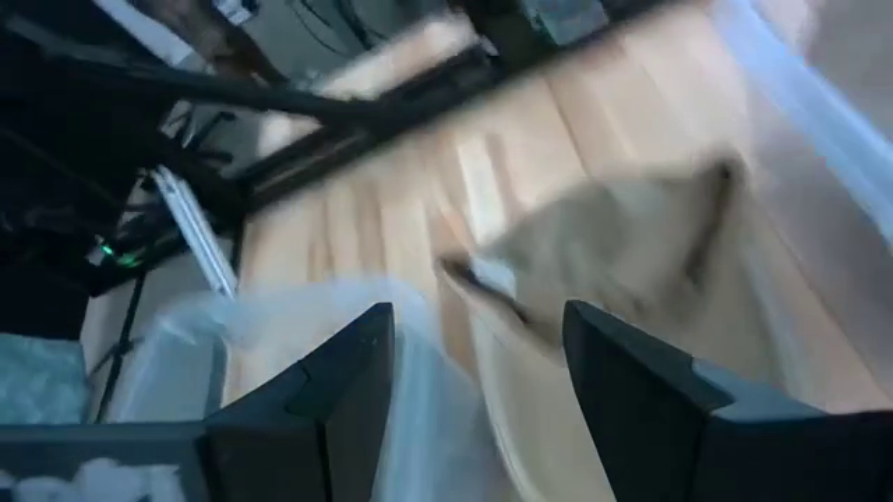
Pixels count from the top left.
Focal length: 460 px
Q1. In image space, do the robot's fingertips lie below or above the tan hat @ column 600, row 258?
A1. In the photo, the robot's fingertips are below the tan hat @ column 600, row 258.

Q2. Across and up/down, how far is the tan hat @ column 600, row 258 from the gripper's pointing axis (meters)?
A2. Go 0.089 meters to the right and 0.050 meters down.

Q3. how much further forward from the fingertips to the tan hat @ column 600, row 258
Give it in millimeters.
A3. 174 millimeters more.

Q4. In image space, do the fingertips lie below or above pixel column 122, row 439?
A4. In the picture, the fingertips are above pixel column 122, row 439.

